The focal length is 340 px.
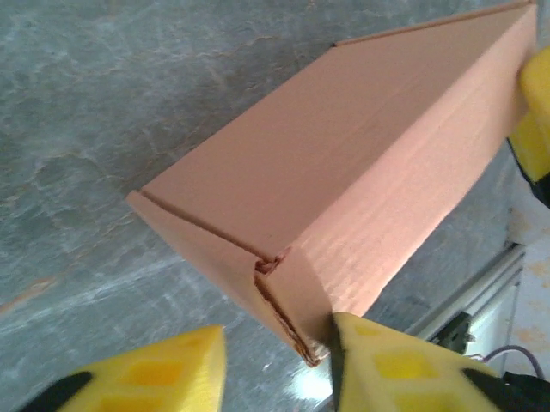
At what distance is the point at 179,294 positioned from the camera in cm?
17.8

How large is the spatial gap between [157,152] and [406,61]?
114 mm

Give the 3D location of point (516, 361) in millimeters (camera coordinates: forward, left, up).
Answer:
(622, -457, -288)

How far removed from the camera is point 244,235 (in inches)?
3.49

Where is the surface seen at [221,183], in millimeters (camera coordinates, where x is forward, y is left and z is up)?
(119, 17, 8)

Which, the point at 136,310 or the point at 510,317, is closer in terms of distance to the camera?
the point at 136,310

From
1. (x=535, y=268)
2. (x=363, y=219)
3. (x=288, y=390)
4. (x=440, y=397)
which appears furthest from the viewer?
(x=535, y=268)

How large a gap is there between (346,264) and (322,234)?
0.047 feet

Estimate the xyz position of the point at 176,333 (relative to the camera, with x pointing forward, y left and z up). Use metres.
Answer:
(0.183, 0.051, -0.069)

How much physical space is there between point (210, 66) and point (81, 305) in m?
0.124

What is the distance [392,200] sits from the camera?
10.0 centimetres

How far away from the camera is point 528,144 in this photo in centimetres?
16.8

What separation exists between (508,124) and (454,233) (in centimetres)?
27.4

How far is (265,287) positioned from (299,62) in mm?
153

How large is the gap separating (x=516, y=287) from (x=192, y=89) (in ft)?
2.196

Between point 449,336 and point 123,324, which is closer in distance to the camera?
point 123,324

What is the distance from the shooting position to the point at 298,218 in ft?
0.280

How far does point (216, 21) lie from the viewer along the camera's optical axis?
0.513 ft

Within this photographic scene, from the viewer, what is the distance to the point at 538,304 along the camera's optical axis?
0.575m

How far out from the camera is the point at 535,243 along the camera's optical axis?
0.550 meters

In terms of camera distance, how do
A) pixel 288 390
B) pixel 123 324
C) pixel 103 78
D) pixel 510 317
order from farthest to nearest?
pixel 510 317 → pixel 288 390 → pixel 123 324 → pixel 103 78

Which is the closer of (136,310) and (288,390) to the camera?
(136,310)

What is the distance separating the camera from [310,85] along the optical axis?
6.51 inches
